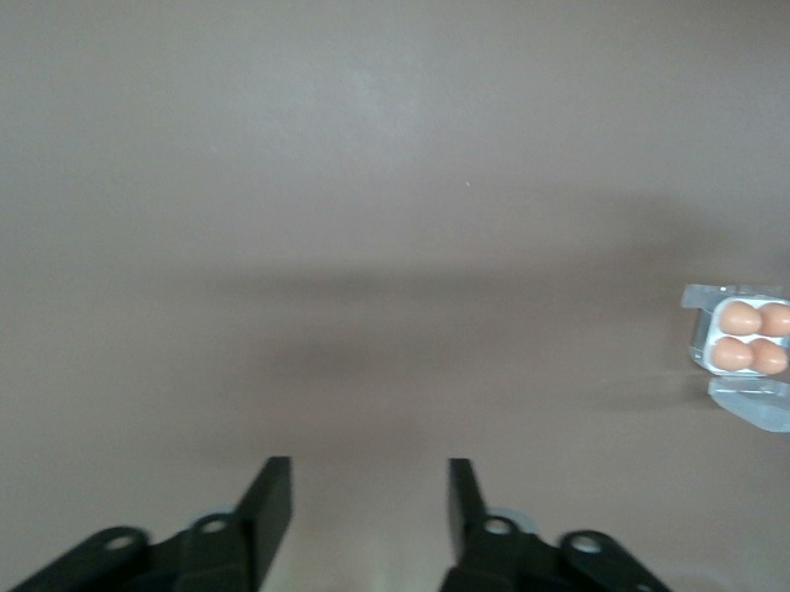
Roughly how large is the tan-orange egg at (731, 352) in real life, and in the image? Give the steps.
Actual size ≈ 4.0 cm
Endpoints: (731, 337), (731, 370)
Size in the image = 370 - 337 = 33 px
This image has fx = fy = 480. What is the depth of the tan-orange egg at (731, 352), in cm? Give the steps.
Distance from the camera = focal length × actual size / size in the image = 480 × 4.0 / 33 = 58.2 cm
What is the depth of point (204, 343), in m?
0.553
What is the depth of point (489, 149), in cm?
52.6
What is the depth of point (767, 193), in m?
0.566
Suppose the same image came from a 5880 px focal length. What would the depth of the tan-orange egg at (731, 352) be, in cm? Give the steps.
Distance from the camera = focal length × actual size / size in the image = 5880 × 4.0 / 33 = 712.7 cm
